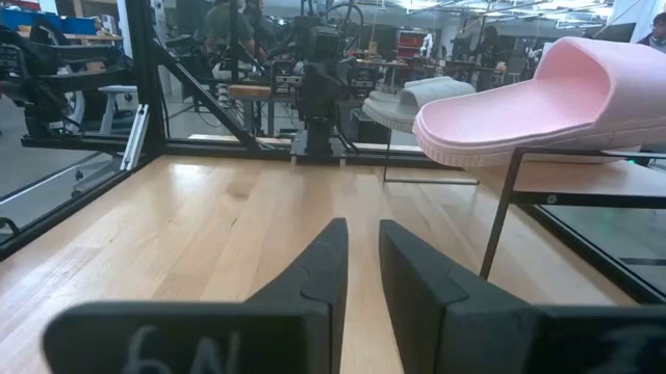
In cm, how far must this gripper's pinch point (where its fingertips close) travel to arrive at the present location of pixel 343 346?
22.0

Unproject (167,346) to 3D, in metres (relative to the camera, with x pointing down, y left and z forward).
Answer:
(0.017, 0.017, 0.035)

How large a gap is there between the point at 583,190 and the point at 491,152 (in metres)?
0.073

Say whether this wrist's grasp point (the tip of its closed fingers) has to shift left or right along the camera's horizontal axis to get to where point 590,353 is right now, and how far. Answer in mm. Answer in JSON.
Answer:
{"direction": "right", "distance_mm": 16}

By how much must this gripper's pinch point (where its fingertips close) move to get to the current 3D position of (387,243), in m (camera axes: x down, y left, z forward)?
(-0.002, -0.005, -0.013)

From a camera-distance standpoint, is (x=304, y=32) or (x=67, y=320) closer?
(x=67, y=320)

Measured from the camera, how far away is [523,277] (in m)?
0.404

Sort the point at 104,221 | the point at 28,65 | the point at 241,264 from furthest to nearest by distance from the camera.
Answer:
the point at 28,65 → the point at 104,221 → the point at 241,264

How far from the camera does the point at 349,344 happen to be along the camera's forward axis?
0.294 meters

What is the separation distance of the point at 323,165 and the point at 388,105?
29.9 centimetres

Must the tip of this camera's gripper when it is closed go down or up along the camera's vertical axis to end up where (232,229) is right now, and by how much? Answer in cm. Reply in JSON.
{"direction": "down", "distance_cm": 4.2}

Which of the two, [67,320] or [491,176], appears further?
[491,176]

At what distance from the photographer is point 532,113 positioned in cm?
27.4

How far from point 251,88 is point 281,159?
139.2 cm

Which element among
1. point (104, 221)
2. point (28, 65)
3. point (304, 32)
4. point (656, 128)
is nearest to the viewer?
point (656, 128)

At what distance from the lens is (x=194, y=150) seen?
0.752 meters

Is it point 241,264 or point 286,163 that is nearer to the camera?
point 241,264

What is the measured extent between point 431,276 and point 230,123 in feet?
2.361

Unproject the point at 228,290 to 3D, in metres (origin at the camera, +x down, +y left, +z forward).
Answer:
(0.109, 0.108, 0.350)

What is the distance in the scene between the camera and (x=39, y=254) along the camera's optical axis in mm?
385

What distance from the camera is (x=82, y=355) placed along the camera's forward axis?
3.5cm

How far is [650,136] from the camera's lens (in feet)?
0.799

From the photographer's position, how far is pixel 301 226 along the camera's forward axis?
484mm

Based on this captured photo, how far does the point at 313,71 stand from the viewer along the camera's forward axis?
1.803 ft

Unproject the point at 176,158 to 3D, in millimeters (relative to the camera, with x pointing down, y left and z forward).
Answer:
(-60, 342, 735)

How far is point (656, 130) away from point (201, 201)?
54.3 cm

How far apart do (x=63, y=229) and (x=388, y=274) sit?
1.654 ft
